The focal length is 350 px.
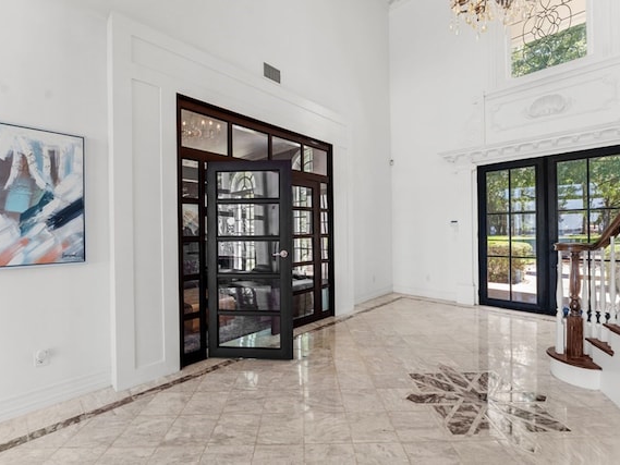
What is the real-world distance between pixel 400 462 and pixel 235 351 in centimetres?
216

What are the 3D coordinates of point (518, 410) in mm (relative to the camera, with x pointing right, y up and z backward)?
(1574, -1343, -2688)

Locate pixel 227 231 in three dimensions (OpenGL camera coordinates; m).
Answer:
(-0.91, 0.01, -3.88)

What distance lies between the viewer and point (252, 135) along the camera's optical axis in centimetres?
441

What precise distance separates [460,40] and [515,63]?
1.09 metres

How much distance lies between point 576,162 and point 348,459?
5.48 meters

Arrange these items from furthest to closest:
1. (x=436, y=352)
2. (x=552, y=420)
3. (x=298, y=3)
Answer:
(x=298, y=3), (x=436, y=352), (x=552, y=420)

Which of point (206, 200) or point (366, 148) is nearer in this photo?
point (206, 200)

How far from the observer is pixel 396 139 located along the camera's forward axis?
24.0 feet

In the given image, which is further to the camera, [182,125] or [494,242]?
[494,242]

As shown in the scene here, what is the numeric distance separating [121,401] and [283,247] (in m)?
2.01

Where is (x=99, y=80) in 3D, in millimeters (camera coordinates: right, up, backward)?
(-1815, 1317, -3027)

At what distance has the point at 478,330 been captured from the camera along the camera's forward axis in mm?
4791

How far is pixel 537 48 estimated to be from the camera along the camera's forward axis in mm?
5708

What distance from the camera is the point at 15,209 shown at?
8.49 ft

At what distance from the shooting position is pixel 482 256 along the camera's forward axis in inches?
247

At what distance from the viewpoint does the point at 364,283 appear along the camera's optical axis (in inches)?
259

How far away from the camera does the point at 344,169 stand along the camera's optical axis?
229 inches

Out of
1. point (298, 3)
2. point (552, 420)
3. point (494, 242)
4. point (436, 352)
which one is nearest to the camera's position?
point (552, 420)

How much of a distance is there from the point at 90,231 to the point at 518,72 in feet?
21.7

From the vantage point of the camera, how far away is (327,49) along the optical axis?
5.63 m

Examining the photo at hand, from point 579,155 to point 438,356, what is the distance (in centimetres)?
386
